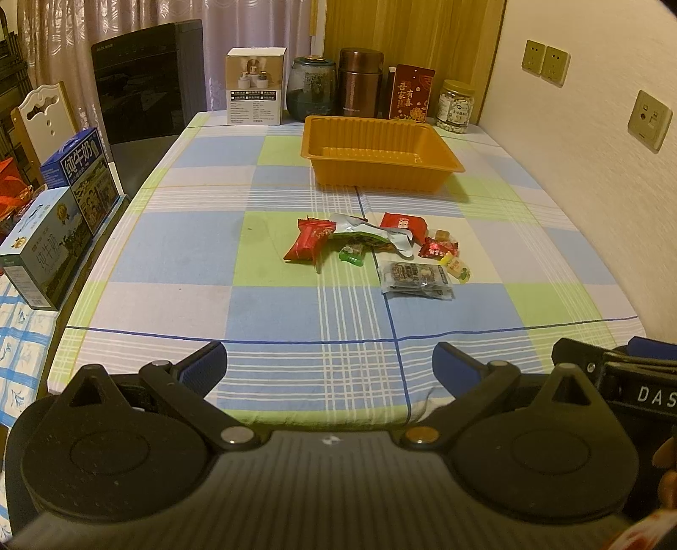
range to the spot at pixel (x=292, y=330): 32 centimetres
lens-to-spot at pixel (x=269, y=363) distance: 29 centimetres
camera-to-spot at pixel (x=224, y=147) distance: 61 centimetres
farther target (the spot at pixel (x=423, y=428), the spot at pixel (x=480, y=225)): the spot at pixel (x=480, y=225)
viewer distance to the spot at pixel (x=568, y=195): 54 centimetres
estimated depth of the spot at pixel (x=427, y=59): 71 centimetres
